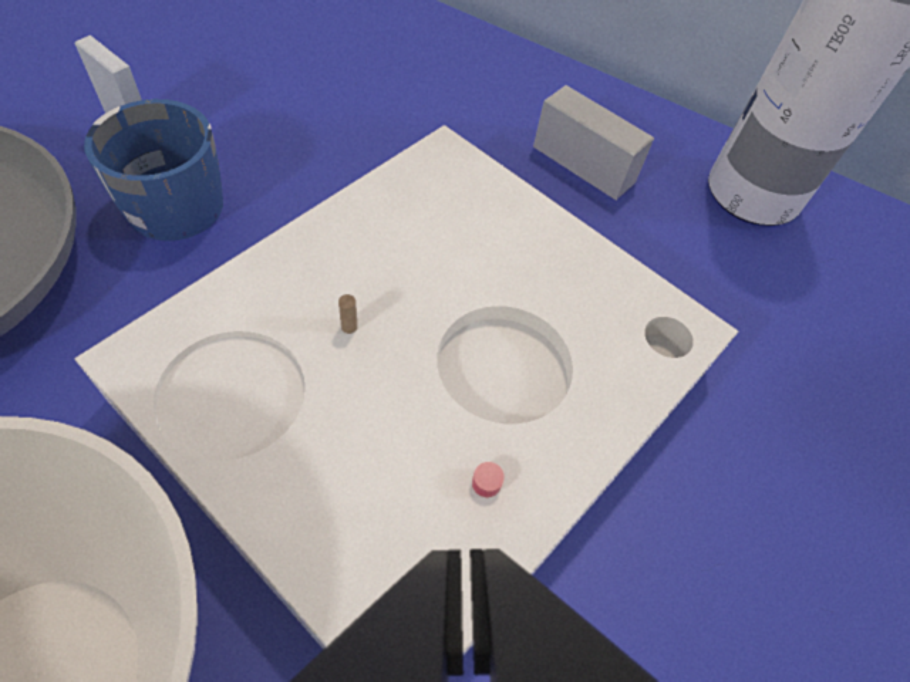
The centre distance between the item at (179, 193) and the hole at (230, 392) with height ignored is 0.135 m.
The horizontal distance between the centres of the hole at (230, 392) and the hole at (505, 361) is 0.104 m.
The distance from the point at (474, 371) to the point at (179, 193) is 0.156 m.
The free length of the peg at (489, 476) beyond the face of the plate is 0.007 m.
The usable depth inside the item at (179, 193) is 0.041 m.
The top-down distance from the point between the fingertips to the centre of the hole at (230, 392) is 0.114 m.
